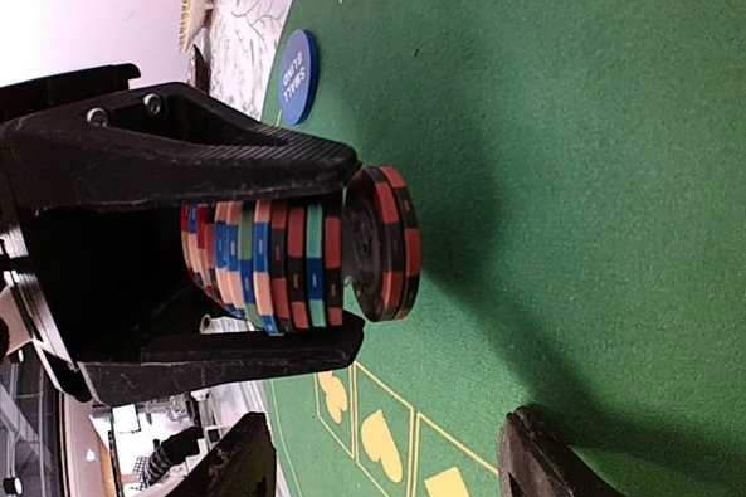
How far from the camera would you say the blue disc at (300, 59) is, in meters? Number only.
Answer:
0.193
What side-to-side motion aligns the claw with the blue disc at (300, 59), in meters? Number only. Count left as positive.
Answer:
0.041
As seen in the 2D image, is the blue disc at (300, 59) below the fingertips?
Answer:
no
